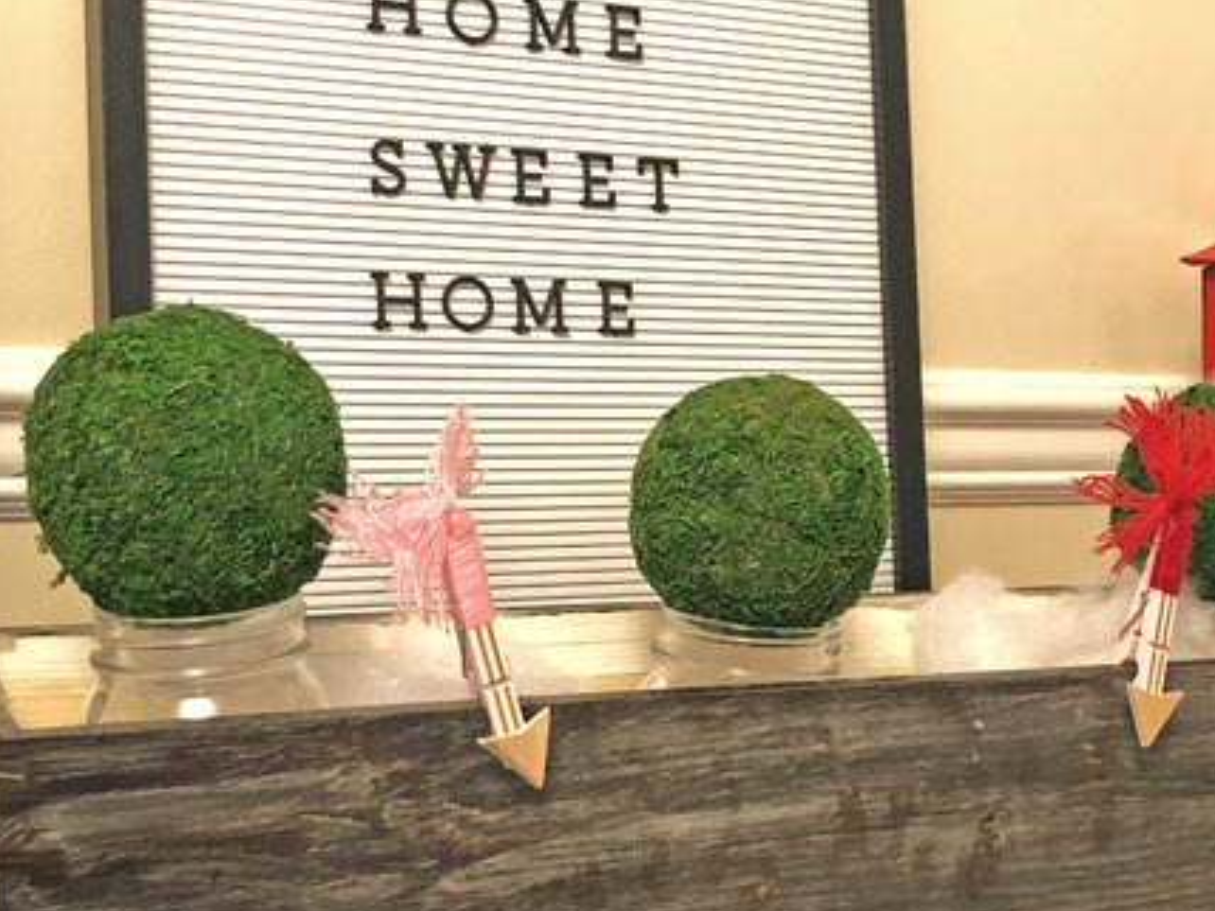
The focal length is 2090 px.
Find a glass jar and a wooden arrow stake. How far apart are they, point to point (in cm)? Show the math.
Glass jar: pixel (202, 665), depth ≈ 74.1 cm
Wooden arrow stake: pixel (447, 580), depth ≈ 71.2 cm
Difference in the image plane ≈ 9.3 cm
Depth difference = 74.1 - 71.2 = 2.9 cm
Total distance = sqrt(difference in the image plane^2 + depth difference^2) = sqrt(9.3^2 + 2.9^2) = 9.7 cm
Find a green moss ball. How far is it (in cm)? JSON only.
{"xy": [183, 464], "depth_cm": 69.9}
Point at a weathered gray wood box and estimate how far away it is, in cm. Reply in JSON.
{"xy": [668, 892], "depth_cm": 73.7}
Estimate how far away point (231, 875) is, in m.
0.68
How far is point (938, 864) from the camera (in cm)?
77.8
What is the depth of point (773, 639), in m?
0.80
